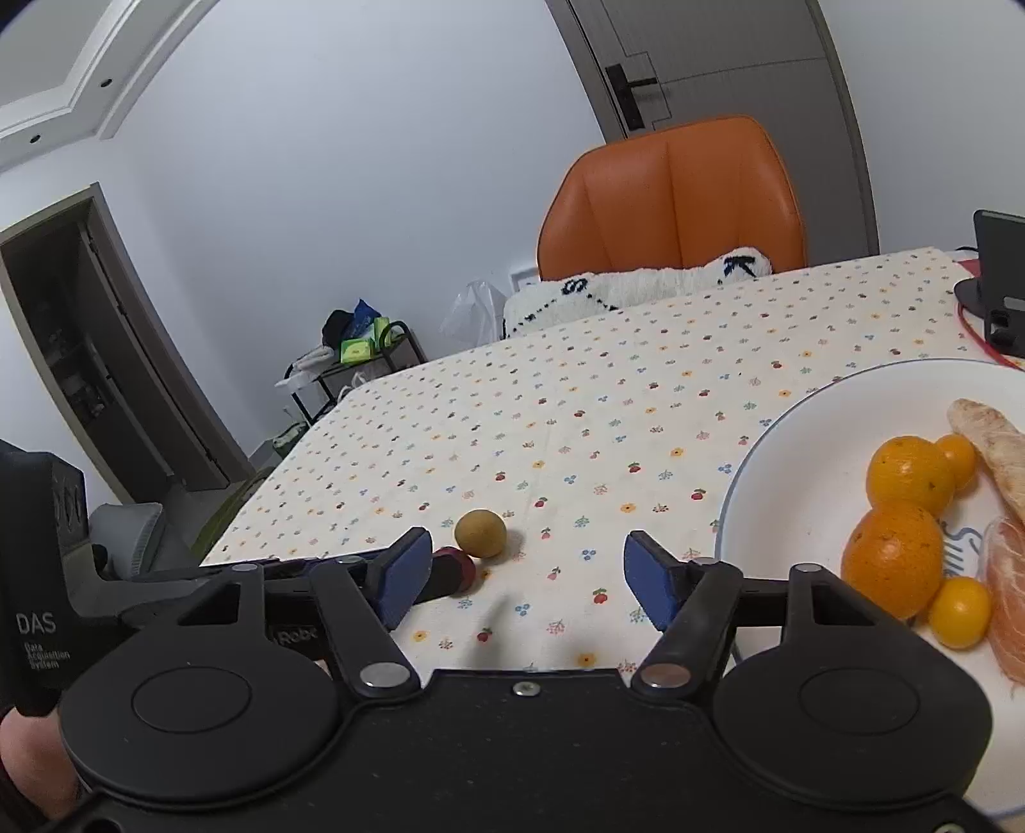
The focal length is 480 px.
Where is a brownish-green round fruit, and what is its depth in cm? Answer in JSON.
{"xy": [478, 530], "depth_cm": 23.7}
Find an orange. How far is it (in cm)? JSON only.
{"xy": [891, 562], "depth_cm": 11.4}
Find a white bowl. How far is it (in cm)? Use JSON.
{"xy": [795, 498], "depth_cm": 17.3}
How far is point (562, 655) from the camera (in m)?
0.18
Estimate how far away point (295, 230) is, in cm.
177.8
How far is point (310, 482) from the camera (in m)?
0.41
